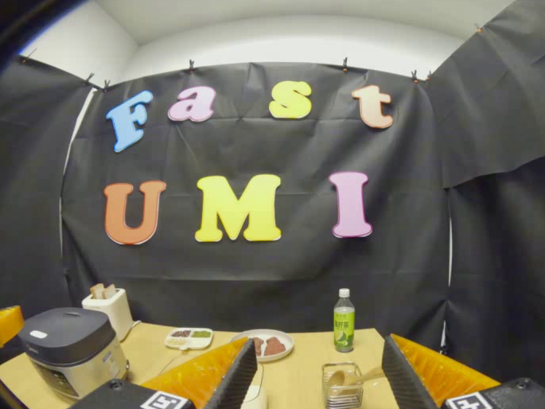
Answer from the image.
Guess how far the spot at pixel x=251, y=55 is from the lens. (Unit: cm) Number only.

113.3

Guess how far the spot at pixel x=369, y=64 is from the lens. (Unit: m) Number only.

1.129

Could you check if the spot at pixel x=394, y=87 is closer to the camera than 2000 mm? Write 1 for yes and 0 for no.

1

